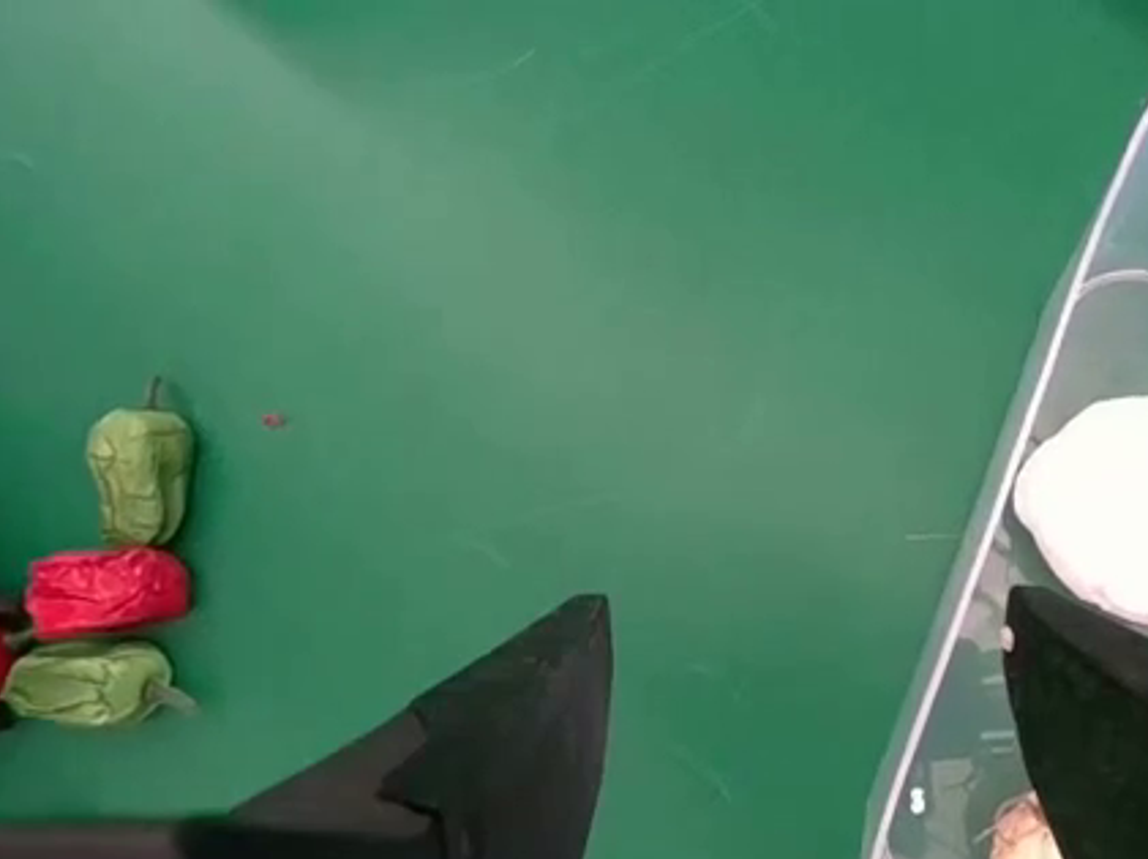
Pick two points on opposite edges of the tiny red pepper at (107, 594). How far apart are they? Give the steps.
Real size ≈ 2.1 cm
Opposite edges: (101, 551), (113, 632)
Size in the image = √((113 - 101)² + (632 - 551)²) = 82 px
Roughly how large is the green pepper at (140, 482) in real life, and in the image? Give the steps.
Real size ≈ 3.6 cm
Opposite edges: (140, 410), (140, 544)
Size in the image = 544 - 410 = 134 px
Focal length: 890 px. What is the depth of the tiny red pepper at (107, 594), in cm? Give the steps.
Distance = focal length · real size / size in the image = 890 · 2.1 / 82 = 22.8 cm
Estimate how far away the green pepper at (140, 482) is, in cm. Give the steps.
Distance = focal length · real size / size in the image = 890 · 3.6 / 134 = 23.9 cm
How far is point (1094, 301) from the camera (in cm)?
22.8
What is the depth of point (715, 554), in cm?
22.8
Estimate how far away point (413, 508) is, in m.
0.239
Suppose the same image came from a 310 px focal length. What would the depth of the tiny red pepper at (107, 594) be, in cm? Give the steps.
Distance = focal length · real size / size in the image = 310 · 2.1 / 82 = 7.9 cm
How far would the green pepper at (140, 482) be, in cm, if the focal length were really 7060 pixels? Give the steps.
Distance = focal length · real size / size in the image = 7060 · 3.6 / 134 = 189.7 cm
